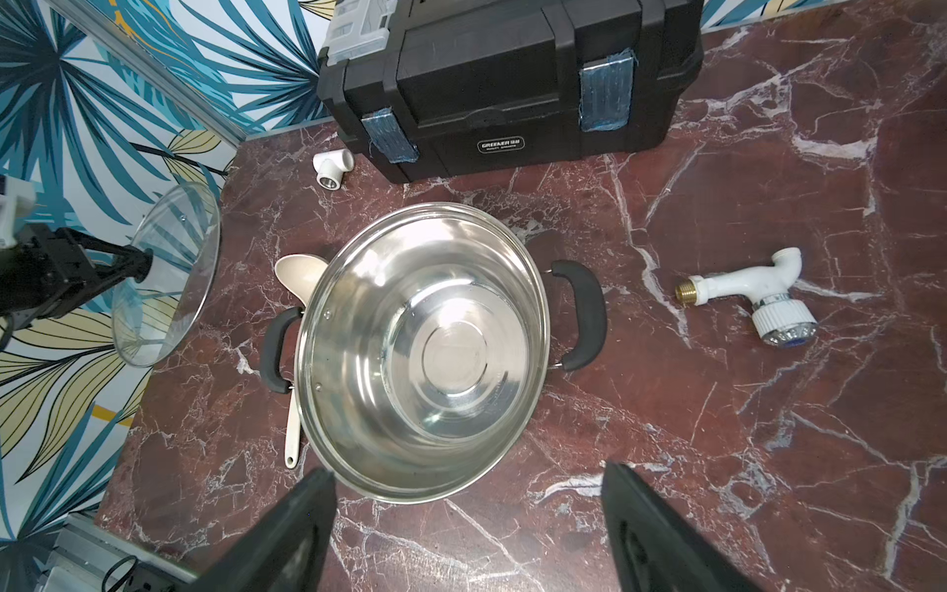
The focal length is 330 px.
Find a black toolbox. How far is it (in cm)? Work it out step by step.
Pixel: (494, 83)
Edges: (317, 91), (681, 91)
Apparent size = 681 - 317 = 364 px
Real size ≈ 39.6 cm
Depth = focal length · real size / apparent size = 330 · 39.6 / 364 = 35.9 cm
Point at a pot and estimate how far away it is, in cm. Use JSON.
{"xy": [422, 344], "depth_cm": 43.3}
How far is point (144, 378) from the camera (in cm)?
64.0
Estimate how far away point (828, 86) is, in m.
0.365
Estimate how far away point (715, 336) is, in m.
0.326
